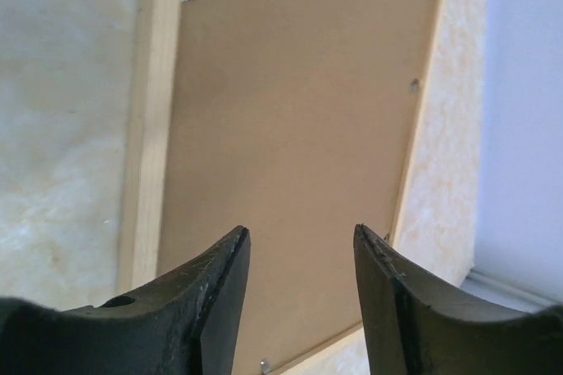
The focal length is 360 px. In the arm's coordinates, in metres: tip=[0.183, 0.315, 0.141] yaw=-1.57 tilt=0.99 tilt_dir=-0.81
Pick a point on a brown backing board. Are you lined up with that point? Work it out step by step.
Brown backing board: pixel (301, 56)
Spot straight below the gripper: (160, 179)
Gap right in the picture ~ 0.126 m
Gap up in the picture ~ 0.084 m
Picture right, in the arm's axes = (cos(yaw), sin(yaw)) = (cos(-1.57), sin(-1.57)) = (0.001, -1.000)
Picture up, in the arm's axes = (-sin(yaw), cos(yaw)) = (1.000, 0.001)
Move = gap right * picture right + gap up * picture up = 0.126 * (0.001, -1.000) + 0.084 * (1.000, 0.001) = (0.084, -0.126) m
Target = tip + move = (0.183, 0.315) + (0.084, -0.126) = (0.267, 0.189) m
Distance to move = sqrt(0.084**2 + (-0.126)**2) = 0.151 m
Lined up (within 0.02 m)? 0.151 >= 0.02, so no
